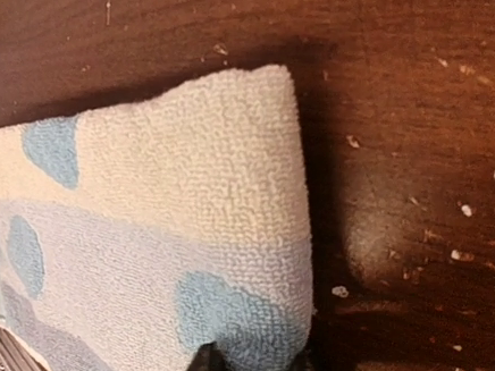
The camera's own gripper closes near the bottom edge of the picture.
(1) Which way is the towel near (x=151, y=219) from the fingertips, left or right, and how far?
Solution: For the towel: 2.9 centimeters to the left.
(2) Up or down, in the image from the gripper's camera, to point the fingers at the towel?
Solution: Up, in the image.
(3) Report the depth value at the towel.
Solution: It's about 10.4 centimeters away.
